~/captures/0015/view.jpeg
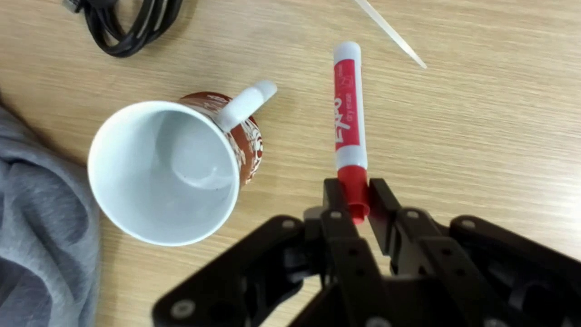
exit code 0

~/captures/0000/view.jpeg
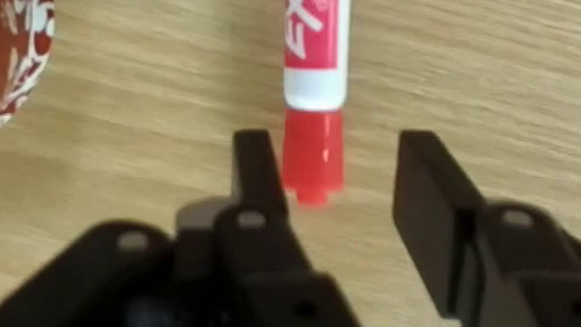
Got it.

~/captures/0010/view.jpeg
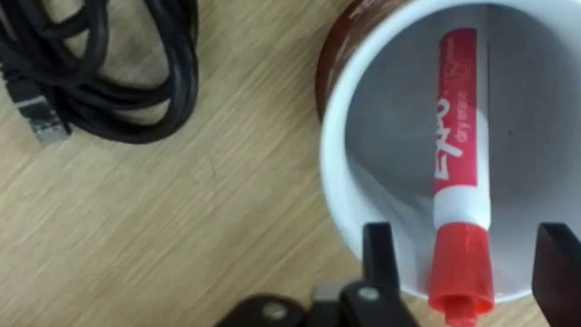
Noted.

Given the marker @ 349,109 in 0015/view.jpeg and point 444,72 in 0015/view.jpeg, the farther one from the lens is point 444,72 in 0015/view.jpeg.
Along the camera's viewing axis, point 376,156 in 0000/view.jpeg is 24.2 cm out.
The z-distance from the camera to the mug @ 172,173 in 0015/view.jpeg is 28.7 cm.
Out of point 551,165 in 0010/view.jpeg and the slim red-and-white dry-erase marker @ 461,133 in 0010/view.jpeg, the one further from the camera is point 551,165 in 0010/view.jpeg.
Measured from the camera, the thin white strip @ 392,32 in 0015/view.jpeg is 25.0 cm away.
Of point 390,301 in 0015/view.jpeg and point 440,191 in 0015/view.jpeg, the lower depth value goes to point 390,301 in 0015/view.jpeg.
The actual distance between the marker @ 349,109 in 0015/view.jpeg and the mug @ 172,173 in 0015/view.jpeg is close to 17.6 cm.
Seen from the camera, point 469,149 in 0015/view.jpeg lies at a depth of 27.0 cm.
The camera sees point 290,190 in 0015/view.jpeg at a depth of 29.2 cm.
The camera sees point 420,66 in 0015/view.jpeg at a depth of 25.6 cm.
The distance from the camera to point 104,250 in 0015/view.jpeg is 32.2 cm.
